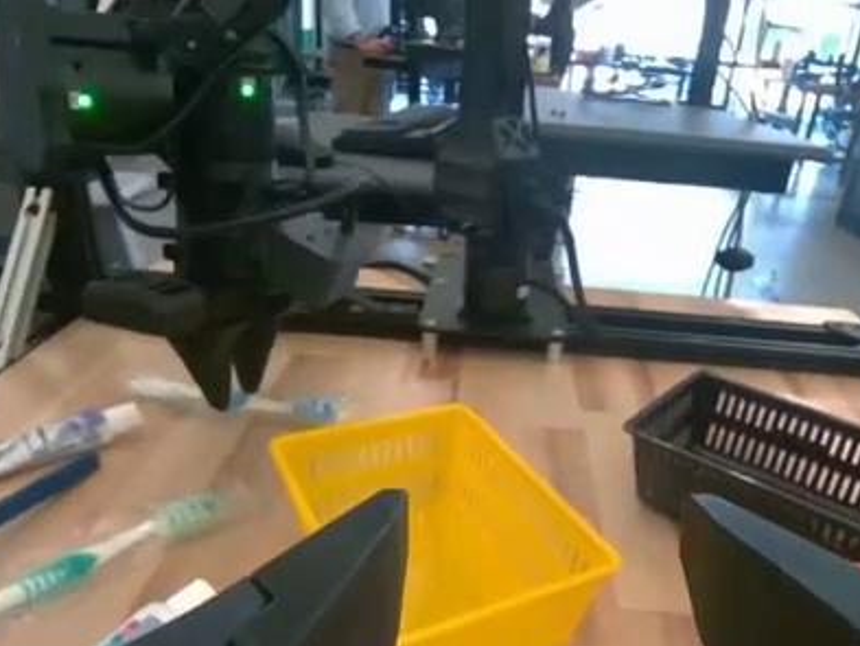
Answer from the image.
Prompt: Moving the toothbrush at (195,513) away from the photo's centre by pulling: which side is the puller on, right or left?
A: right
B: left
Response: B

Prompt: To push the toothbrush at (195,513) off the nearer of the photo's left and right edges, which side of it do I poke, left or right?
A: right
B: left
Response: A

